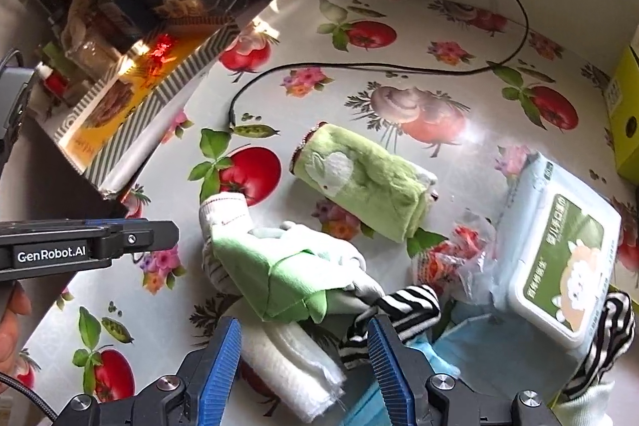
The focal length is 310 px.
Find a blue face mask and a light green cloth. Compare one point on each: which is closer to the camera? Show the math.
Blue face mask: pixel (367, 423), depth ≈ 16.0 cm
Light green cloth: pixel (386, 190), depth ≈ 21.3 cm
Comparison: 16.0 < 21.3
Closer: blue face mask
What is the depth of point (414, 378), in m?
0.080
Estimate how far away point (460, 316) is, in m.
0.173
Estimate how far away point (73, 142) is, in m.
0.431
